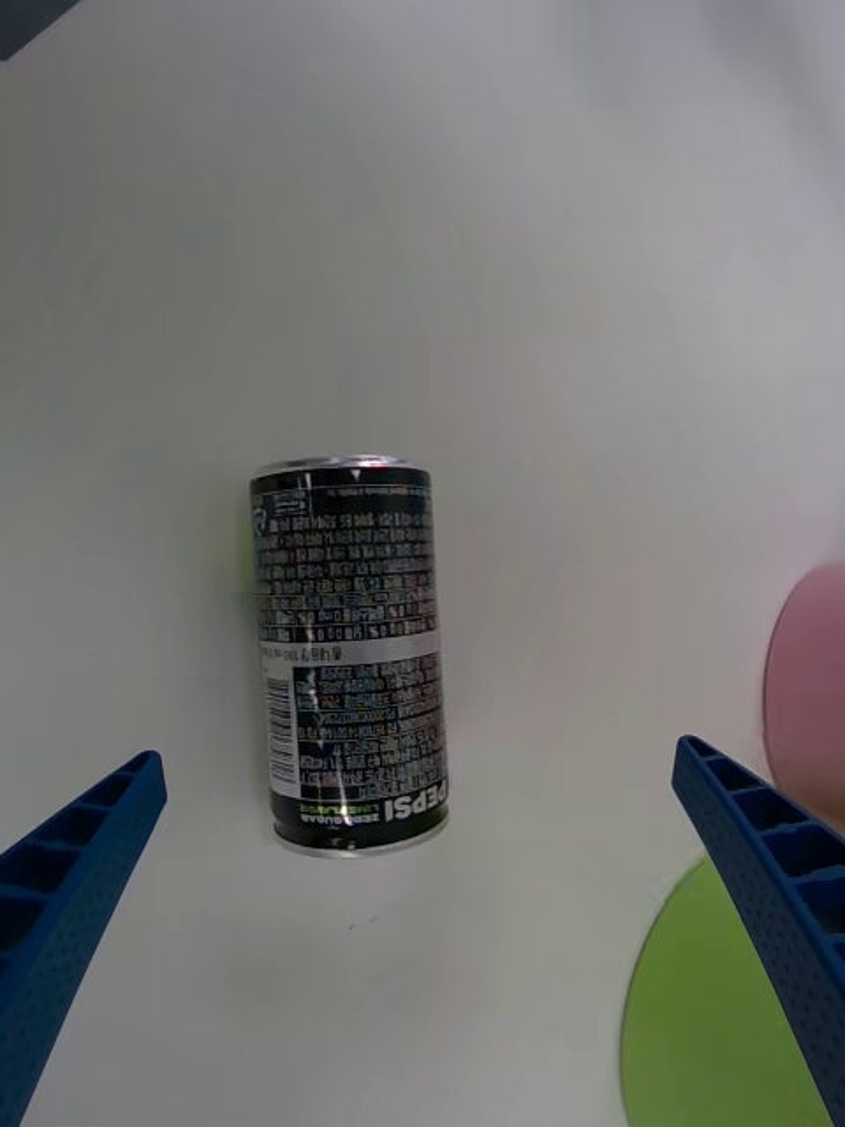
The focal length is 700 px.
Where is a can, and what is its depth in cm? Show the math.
Pixel: (344, 576)
Edge pixels: (338, 459), (361, 851)
Size in pixels = sqrt((361 - 338)^2 + (851 - 459)^2) = 393 px
Physical size: about 10.3 cm
Distance = focal length * physical size / size in pixels = 700 * 10.3 / 393 = 18.3 cm
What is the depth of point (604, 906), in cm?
29.2
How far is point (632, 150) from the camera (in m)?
0.310
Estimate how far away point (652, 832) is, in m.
0.307
